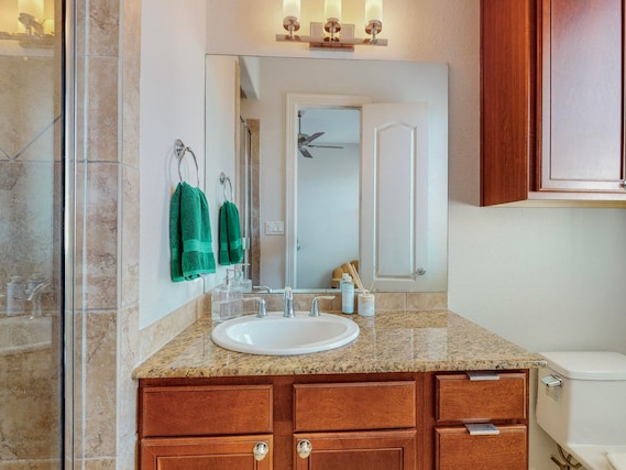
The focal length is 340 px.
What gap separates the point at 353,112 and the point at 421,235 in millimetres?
638

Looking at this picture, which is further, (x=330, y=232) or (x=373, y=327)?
(x=330, y=232)

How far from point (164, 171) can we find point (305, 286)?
0.76 meters

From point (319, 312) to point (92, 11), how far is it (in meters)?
1.23

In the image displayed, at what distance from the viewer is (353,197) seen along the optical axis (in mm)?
1546

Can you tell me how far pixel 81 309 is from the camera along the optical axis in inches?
34.4

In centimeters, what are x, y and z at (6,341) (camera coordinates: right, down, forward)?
(-79, 28, 92)

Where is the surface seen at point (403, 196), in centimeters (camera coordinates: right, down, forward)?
(42, -18, 156)

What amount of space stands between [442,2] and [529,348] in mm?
1662

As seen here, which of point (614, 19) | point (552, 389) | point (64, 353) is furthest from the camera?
point (552, 389)

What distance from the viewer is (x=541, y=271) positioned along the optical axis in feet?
5.13

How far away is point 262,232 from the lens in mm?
1567

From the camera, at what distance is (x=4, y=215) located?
0.92 m

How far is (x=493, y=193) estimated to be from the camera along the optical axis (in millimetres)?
1432

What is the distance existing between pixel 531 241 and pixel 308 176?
42.7 inches

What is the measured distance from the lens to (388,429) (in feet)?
3.12

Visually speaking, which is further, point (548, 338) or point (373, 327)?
point (548, 338)

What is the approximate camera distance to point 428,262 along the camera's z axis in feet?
5.09

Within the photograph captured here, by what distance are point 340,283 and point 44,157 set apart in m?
1.09

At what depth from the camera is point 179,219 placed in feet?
3.78

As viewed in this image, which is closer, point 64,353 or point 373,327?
point 64,353

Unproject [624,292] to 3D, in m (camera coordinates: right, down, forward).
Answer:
(1.48, 0.27, 1.57)

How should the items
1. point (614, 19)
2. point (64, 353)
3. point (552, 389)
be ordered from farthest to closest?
point (552, 389), point (614, 19), point (64, 353)
